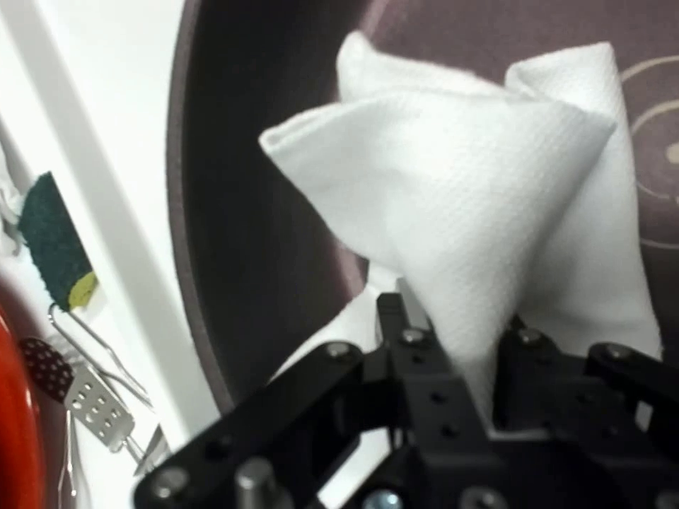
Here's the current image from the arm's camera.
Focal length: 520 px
Quick one: depth of the spot at column 468, row 131? Roughly is fine.
Answer: approx. 0.12 m
Quick one: depth of the spot at column 261, row 465? Roughly is fine.
Answer: approx. 0.09 m
Quick one: depth of the spot at column 64, row 176? Roughly is fine.
Answer: approx. 0.26 m
Quick one: depth of the spot at column 256, row 261? Roughly is fine.
Answer: approx. 0.20 m
Quick one: depth of the spot at column 589, row 377? Roughly is fine.
Answer: approx. 0.11 m
Quick one: depth of the spot at column 463, row 405? Roughly is fine.
Answer: approx. 0.10 m
What's the range from the camera to the spot at column 262, row 370? Roughly is fine.
Answer: approx. 0.18 m
